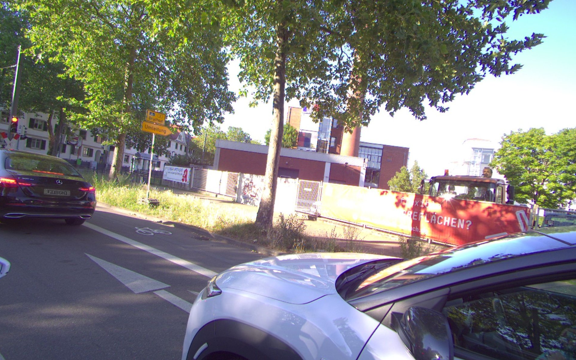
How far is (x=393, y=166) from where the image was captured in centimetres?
6226

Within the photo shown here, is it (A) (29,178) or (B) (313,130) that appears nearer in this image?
(A) (29,178)

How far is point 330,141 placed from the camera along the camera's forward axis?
63.2 m

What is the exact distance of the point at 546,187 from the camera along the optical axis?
22690 millimetres

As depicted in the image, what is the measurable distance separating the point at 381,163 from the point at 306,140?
18493 millimetres

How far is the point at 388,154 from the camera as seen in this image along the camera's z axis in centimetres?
6237

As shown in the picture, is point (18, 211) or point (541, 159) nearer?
point (18, 211)

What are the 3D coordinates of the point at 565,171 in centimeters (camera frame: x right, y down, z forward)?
(2099, -64, 2241)

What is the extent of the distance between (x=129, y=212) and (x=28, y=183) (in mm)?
4700

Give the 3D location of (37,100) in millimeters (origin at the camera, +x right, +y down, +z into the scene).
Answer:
(-22755, -6925, 27263)

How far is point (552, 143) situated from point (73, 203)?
101ft

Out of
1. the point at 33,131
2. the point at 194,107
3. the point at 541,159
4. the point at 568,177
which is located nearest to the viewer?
the point at 194,107

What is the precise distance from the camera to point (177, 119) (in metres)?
21.3

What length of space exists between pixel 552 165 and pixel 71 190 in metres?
31.7

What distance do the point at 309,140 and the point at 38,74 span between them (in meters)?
38.1

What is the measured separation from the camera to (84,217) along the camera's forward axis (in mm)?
6008

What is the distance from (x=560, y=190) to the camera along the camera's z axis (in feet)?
73.7

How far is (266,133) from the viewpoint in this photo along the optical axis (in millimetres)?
55719

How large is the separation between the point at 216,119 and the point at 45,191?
13.4 m

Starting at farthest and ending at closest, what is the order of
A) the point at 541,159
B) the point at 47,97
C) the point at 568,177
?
the point at 47,97 → the point at 541,159 → the point at 568,177

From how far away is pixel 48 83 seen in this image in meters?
27.6

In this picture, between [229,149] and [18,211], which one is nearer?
[18,211]

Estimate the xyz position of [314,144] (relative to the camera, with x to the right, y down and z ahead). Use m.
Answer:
(4.95, -6.19, 54.41)
